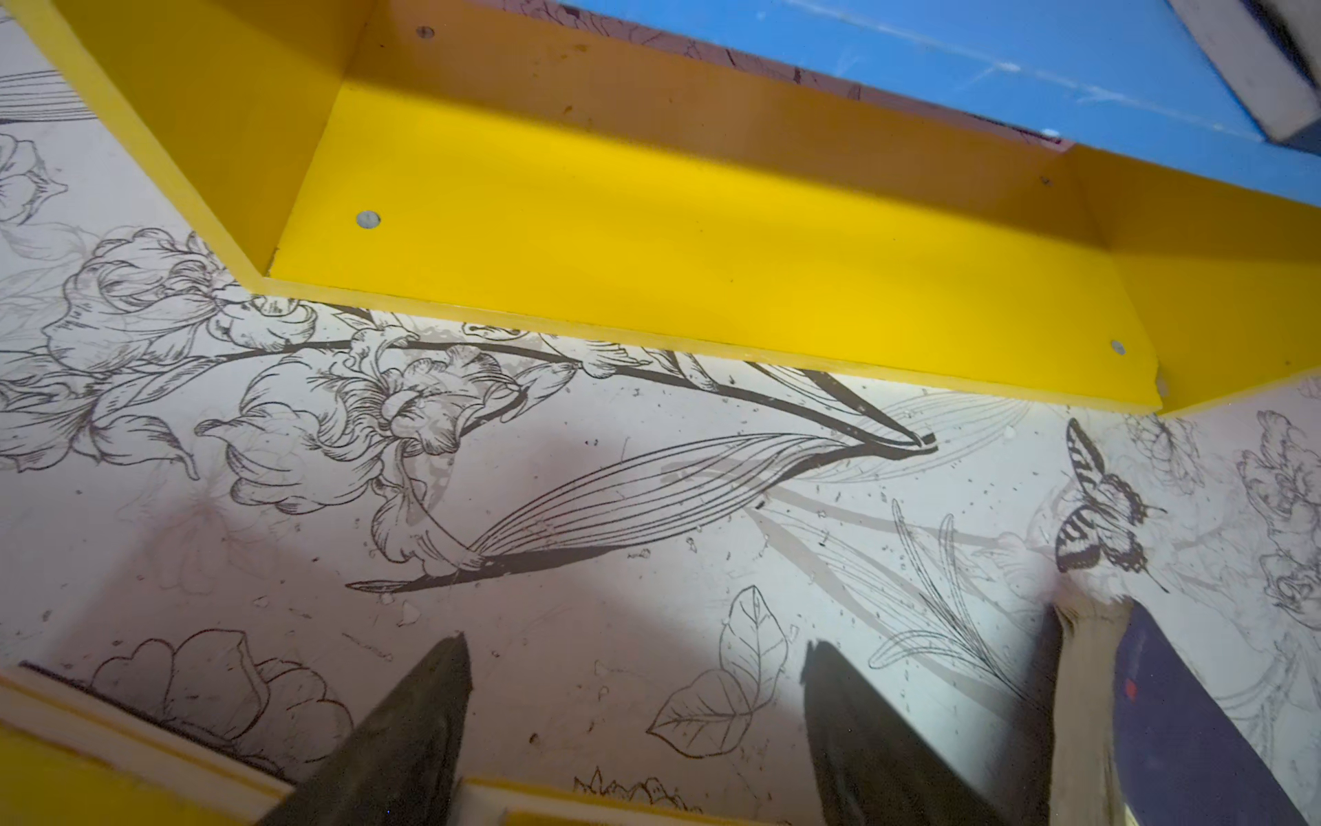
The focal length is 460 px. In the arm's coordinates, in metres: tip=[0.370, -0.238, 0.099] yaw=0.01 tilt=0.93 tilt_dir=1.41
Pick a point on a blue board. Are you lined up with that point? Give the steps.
Blue board: pixel (1103, 76)
Going straight down, the gripper lands at: (576, 657)
Offset right in the picture ≈ 0.111 m
Offset up in the picture ≈ 0.126 m
Picture right, in the arm's axes = (cos(yaw), sin(yaw)) = (cos(0.01), sin(0.01)) = (1.000, 0.010)
Picture up, in the arm's axes = (-sin(yaw), cos(yaw)) = (-0.010, 1.000)
Move = offset right · picture right + offset up · picture up = 0.111 · (1.000, 0.010) + 0.126 · (-0.010, 1.000) = (0.110, 0.127) m
Goal = tip + move = (0.370, -0.238) + (0.110, 0.127) = (0.480, -0.111) m
Distance to move = √(0.110² + 0.127²) = 0.168 m
Lined up (within 0.02 m)? 0.168 ≥ 0.02, so no
